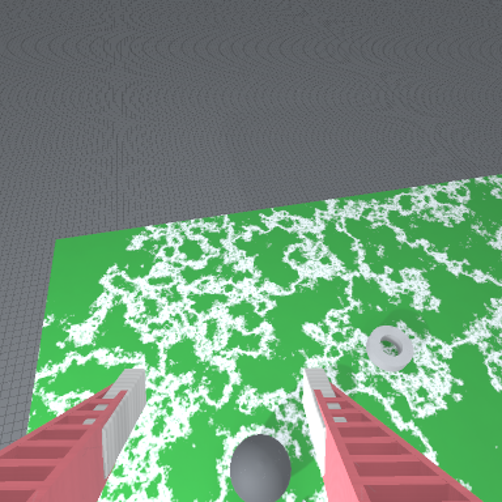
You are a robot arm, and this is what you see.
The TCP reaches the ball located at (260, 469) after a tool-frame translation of 0.02 m to the right, 0.19 m down and 0.19 m forward.
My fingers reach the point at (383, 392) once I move 0.19 m to the right, 0.18 m down and 0.31 m forward.
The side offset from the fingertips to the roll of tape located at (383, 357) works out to 0.19 m to the right.
